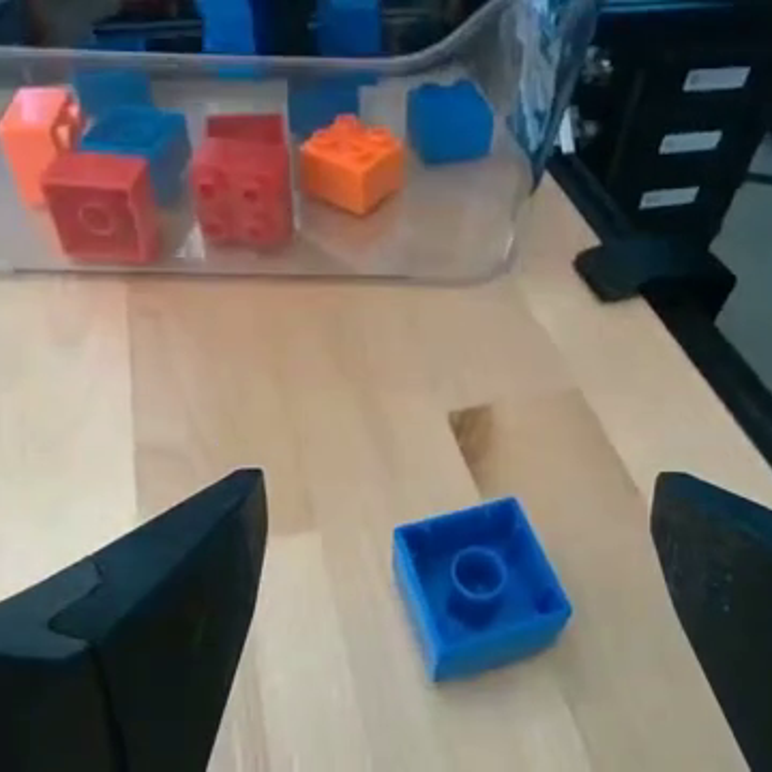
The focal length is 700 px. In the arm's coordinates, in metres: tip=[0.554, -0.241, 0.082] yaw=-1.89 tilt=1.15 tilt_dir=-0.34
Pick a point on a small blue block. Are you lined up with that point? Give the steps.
Small blue block: at (481, 584)
Going straight down, the gripper lands at: (421, 705)
Gap right in the image: about 0.014 m
Gap up in the image: about 0.021 m
Image right, in the arm's axes = (cos(yaw), sin(yaw)) = (cos(-1.89), sin(-1.89)) = (-0.314, -0.949)
Image up, in the arm's axes = (-sin(yaw), cos(yaw)) = (0.949, -0.314)
Move = gap right * image right + gap up * image up = 0.014 * (-0.314, -0.949) + 0.021 * (0.949, -0.314) = (0.016, -0.020) m
Goal = tip + move = (0.554, -0.241) + (0.016, -0.020) = (0.570, -0.261) m
Length of the move = sqrt(0.016^2 + (-0.020)^2) = 0.026 m
Lined up (within 0.02 m)? 0.026 >= 0.02, so no
